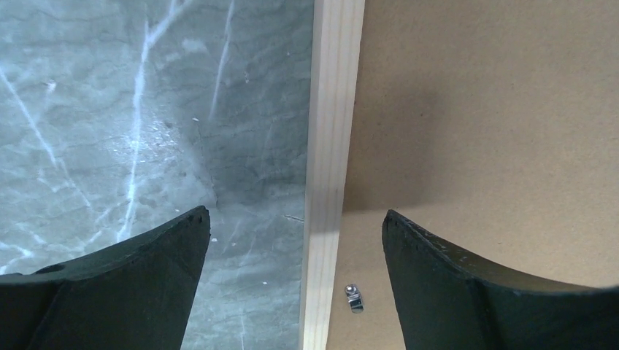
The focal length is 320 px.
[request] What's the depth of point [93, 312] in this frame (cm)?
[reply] 6.9
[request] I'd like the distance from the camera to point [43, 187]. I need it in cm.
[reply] 14.5
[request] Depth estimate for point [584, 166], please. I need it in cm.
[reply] 17.7
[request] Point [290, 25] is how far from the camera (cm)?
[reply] 12.6
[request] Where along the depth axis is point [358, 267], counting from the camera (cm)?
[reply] 19.1
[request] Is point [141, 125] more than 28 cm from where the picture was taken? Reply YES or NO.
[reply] NO
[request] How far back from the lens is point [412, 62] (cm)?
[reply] 13.8
